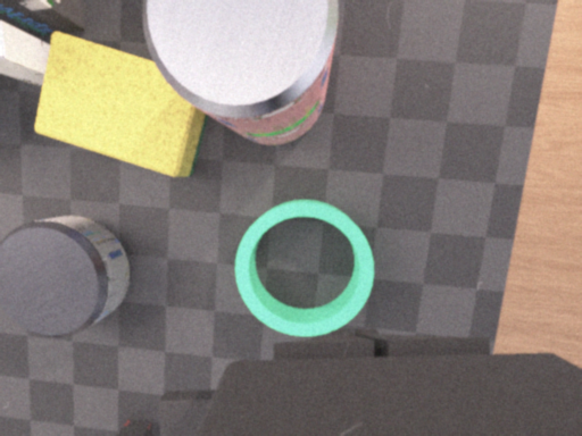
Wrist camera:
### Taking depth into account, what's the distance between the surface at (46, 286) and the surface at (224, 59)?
Approx. 8 inches.

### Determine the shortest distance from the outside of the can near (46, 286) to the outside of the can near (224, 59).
Approx. 5 inches.

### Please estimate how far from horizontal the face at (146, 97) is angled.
Approx. 0°.

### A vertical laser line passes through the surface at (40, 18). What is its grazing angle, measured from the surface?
Approx. 0°.

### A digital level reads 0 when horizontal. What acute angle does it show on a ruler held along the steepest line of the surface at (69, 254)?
Approx. 0°.

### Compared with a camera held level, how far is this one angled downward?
Approx. 82°.

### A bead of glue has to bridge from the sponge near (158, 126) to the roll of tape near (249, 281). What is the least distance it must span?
Approx. 2 inches.

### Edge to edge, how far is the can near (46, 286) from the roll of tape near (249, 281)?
Approx. 3 inches.

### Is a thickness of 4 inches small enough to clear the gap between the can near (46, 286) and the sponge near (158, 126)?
Nope.

